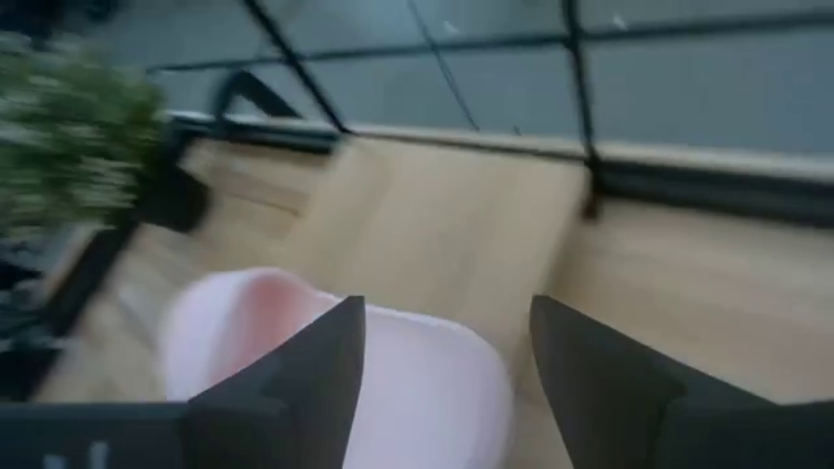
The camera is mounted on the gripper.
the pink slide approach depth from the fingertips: 1.7 inches.
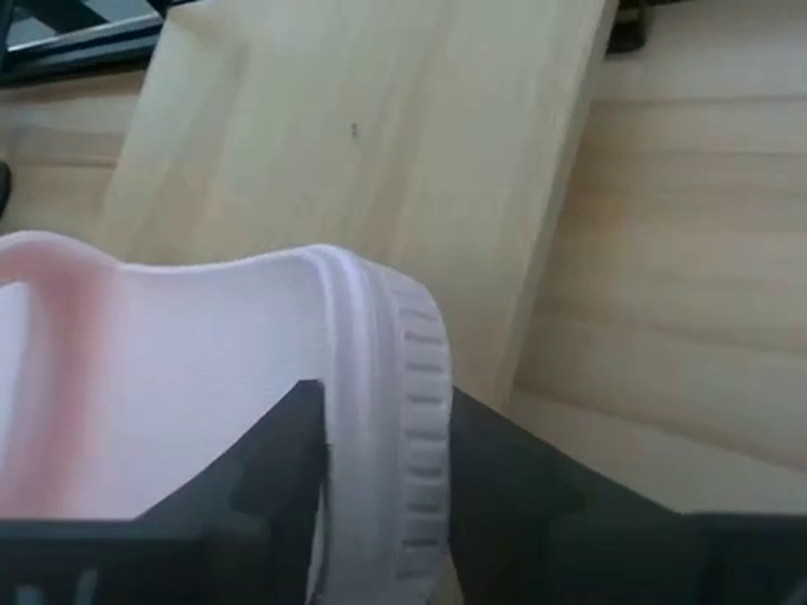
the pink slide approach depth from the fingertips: 2.6 inches.
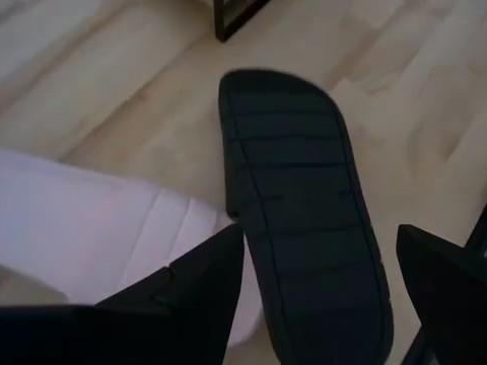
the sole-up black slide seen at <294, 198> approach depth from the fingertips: 4.7 inches.
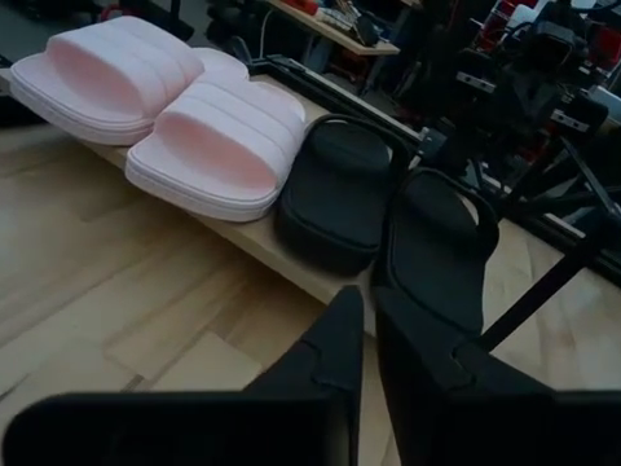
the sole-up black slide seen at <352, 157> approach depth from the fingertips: 11.9 inches.
